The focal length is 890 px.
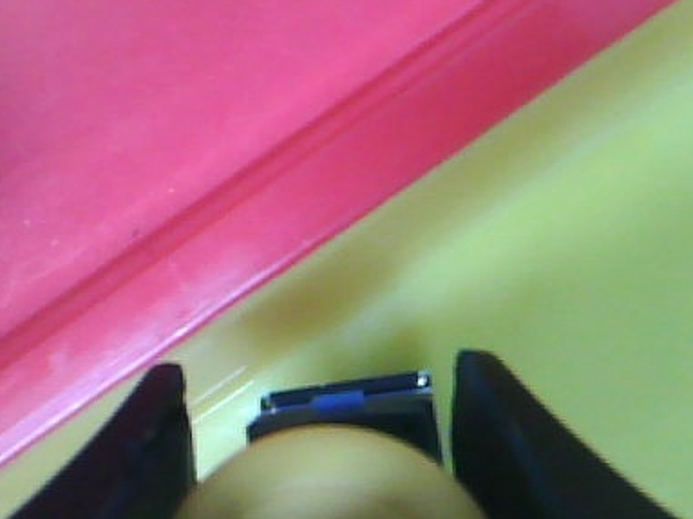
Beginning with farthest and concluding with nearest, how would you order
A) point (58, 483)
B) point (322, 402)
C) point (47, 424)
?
1. point (47, 424)
2. point (322, 402)
3. point (58, 483)

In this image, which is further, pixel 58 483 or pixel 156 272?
pixel 156 272

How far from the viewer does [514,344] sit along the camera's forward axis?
17.3cm

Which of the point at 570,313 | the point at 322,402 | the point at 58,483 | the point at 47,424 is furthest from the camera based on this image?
the point at 570,313

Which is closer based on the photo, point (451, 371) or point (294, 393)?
point (294, 393)

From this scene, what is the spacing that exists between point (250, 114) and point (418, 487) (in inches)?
4.07

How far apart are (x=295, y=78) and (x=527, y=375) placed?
0.073 meters

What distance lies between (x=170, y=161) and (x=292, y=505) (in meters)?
0.102

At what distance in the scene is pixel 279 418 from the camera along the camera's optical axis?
0.117 m

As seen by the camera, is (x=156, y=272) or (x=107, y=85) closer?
(x=156, y=272)

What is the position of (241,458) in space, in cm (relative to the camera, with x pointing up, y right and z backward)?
(-2.1, -1.1, -9.6)

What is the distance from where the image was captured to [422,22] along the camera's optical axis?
0.576 feet

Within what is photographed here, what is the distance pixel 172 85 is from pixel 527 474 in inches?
4.78

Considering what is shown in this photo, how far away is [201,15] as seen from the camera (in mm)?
180

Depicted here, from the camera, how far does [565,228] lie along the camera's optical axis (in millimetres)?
173

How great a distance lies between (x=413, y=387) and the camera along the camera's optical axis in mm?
121

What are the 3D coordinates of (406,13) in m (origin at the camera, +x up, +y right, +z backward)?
(0.049, 0.012, -0.176)

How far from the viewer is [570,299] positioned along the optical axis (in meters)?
0.173

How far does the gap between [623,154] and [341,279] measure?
0.195 ft

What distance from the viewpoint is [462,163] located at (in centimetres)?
15.7

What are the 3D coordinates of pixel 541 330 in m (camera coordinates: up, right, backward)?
(-0.013, 0.037, -0.173)

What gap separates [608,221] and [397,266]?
0.136 ft

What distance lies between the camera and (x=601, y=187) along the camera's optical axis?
17.3cm
